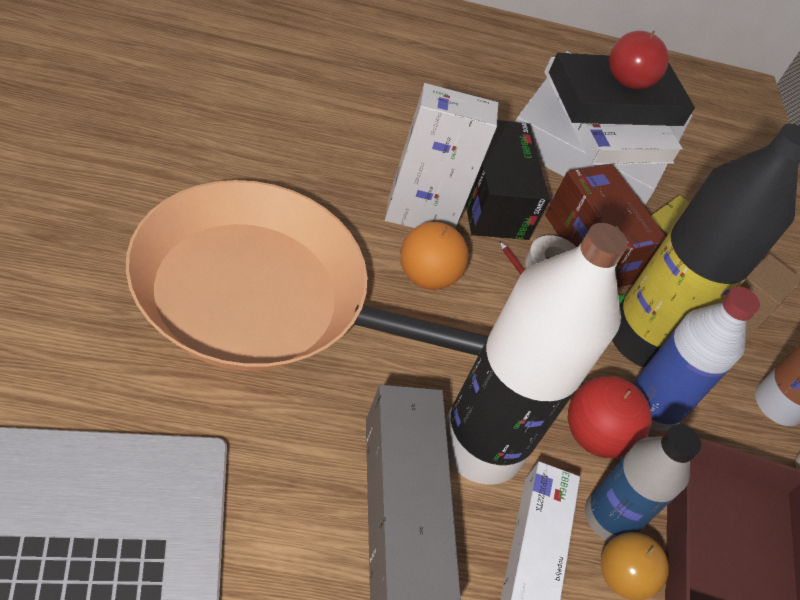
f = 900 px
the pan @ (x=258, y=278) distance from lens - 95.3 centimeters
the bottle @ (x=642, y=483) observed depth - 78.3 centimeters
line length the pan @ (x=258, y=278) to the box @ (x=508, y=186) - 30.2 centimeters
spatial distance the surface at (x=187, y=547) to the bottle @ (x=642, y=483) - 39.1 centimeters
deeper of the box @ (x=508, y=186) and the surface at (x=672, y=40) - the surface at (x=672, y=40)
camera depth of the surface at (x=105, y=142) - 102.8 centimeters
the surface at (x=730, y=118)-the surface at (x=102, y=372) closer to camera - the surface at (x=102, y=372)
